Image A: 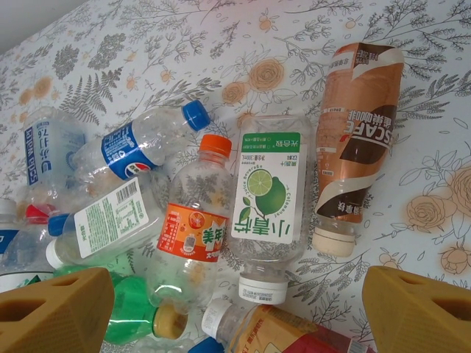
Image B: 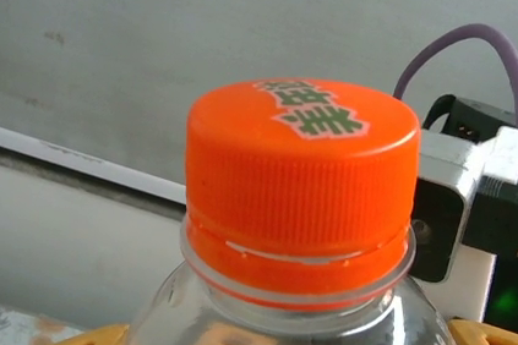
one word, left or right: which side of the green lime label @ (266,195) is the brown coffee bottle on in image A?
right

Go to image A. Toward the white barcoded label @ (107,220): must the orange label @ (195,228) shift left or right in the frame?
left

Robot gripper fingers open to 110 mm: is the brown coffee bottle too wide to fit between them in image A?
No

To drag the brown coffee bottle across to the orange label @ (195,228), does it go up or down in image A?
down

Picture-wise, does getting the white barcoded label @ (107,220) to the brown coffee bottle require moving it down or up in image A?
up

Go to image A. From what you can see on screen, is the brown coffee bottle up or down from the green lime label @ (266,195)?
up

